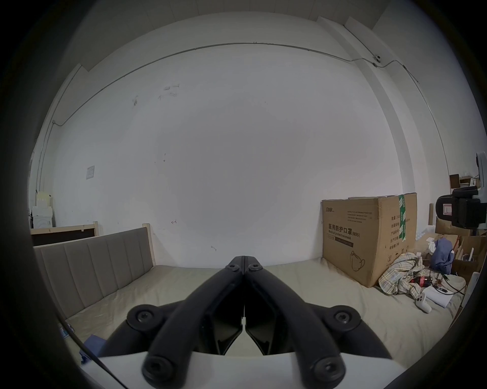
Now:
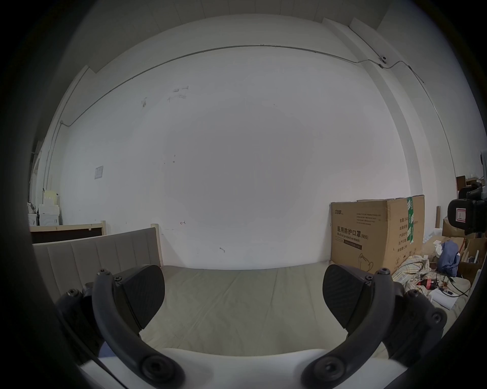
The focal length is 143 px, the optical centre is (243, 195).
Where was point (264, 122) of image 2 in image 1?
[255, 120]
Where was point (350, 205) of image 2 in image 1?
[341, 203]
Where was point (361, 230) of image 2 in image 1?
[353, 228]
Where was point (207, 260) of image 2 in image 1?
[198, 259]
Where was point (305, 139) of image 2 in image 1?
[296, 137]
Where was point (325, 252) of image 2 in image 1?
[317, 250]
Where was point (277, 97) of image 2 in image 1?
[269, 95]
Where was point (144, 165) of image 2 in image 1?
[135, 164]
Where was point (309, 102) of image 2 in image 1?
[300, 101]
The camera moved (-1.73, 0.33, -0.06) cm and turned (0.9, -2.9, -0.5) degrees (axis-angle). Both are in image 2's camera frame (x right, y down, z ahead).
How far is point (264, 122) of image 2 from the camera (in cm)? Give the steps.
Same point in image 1: (255, 120)
Lens distortion: too large to triangulate
Estimated depth ≈ 115.5 cm
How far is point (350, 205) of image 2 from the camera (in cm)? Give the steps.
Same point in image 1: (341, 203)
Lens distortion: too large to triangulate
Estimated depth ≈ 79.0 cm
